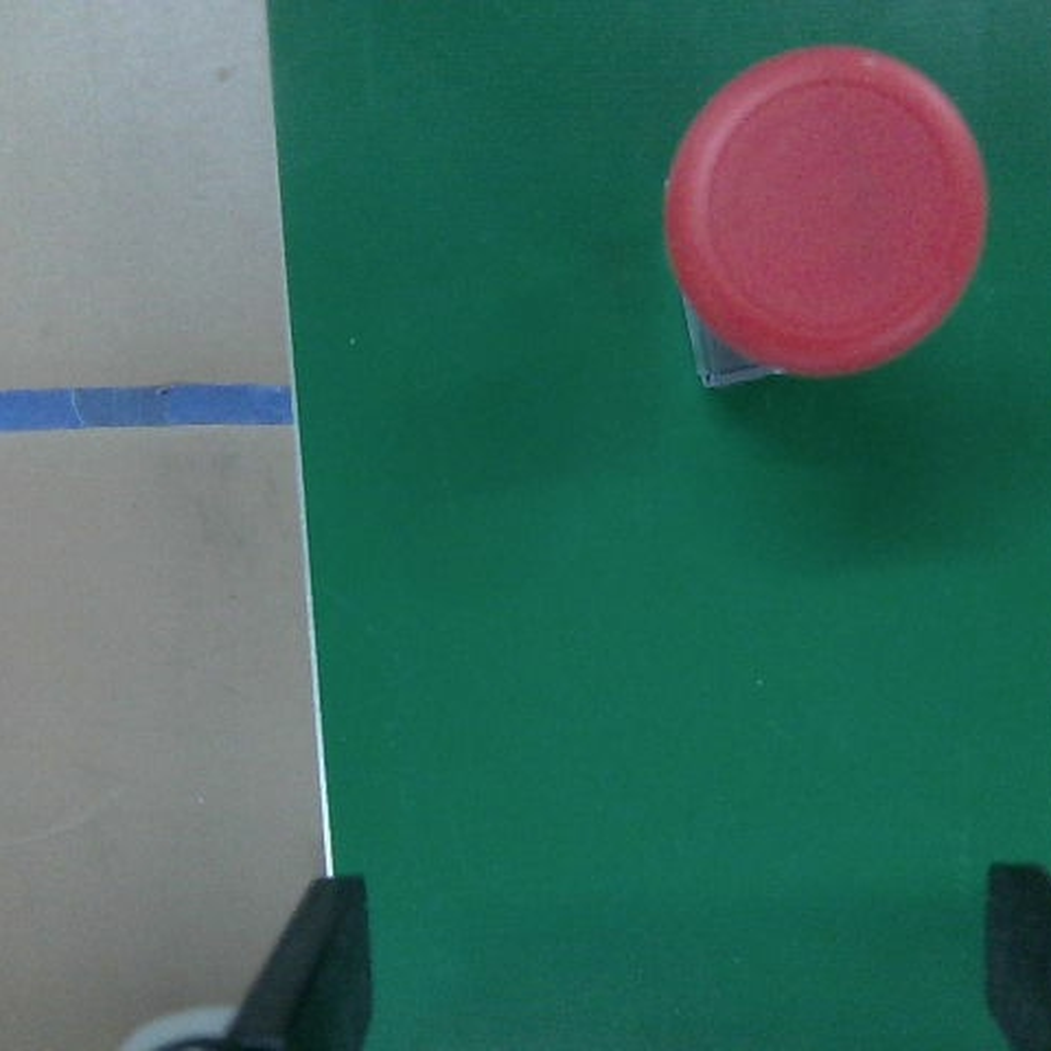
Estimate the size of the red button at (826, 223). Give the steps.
Physical size ~ 4.0 cm
Endpoints: (809, 50), (842, 374)
Size in pixels = sqrt((842 - 809)**2 + (374 - 50)**2) = 326 px
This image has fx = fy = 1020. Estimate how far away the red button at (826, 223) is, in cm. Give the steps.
Depth = focal length * physical size / size in pixels = 1020 * 4.0 / 326 = 12.5 cm
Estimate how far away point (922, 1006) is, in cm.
21.2
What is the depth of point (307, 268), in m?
0.188
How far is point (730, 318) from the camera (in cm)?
13.0
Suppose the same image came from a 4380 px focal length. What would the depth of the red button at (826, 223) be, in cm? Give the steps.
Depth = focal length * physical size / size in pixels = 4380 * 4.0 / 326 = 53.7 cm
